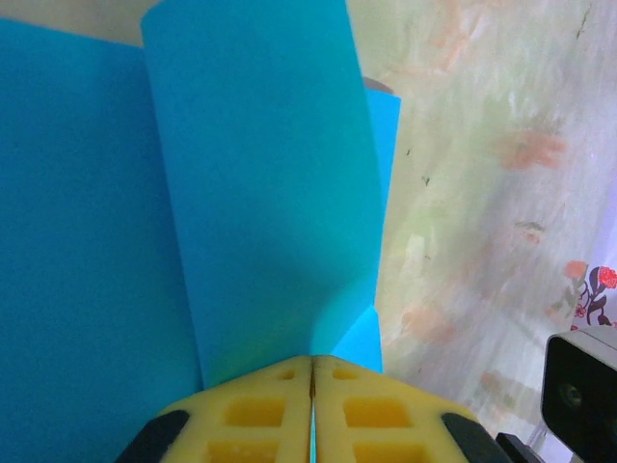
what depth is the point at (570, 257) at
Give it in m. ~0.378 meters
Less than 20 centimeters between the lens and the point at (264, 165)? yes
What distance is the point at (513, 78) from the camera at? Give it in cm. ~15.6 centimeters
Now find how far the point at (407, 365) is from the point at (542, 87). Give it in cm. ~15.3 centimeters
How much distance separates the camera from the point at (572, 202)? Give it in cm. ~31.8 centimeters
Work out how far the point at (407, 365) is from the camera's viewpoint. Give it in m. ~0.144 meters
